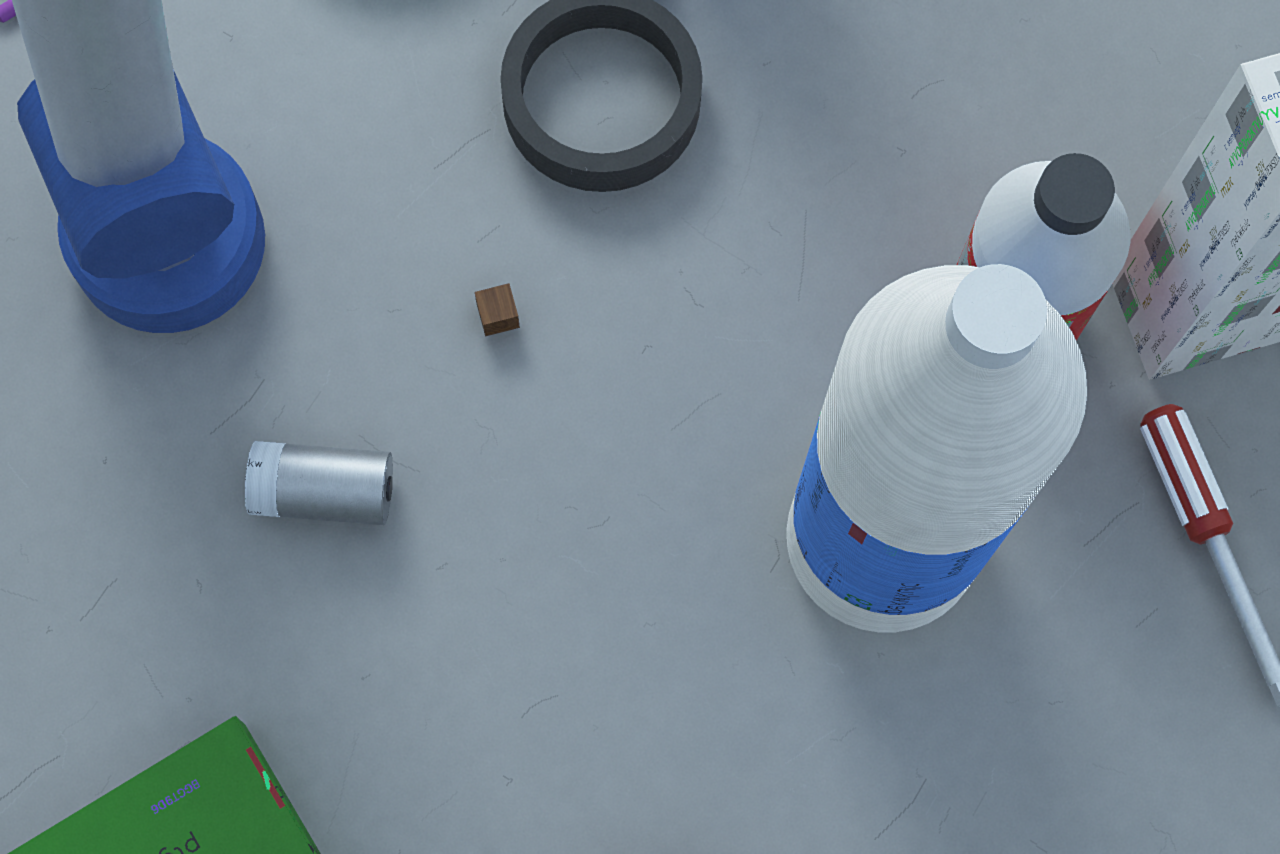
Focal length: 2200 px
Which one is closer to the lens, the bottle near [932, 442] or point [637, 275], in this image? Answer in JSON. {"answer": "bottle near [932, 442]"}
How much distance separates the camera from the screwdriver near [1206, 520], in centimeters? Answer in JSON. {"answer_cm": 97.8}
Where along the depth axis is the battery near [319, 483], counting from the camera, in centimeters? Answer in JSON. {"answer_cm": 96.5}
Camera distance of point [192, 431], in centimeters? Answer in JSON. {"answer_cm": 100.5}
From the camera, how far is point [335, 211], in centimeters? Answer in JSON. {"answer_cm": 103.6}
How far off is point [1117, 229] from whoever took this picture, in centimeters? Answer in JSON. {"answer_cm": 90.7}
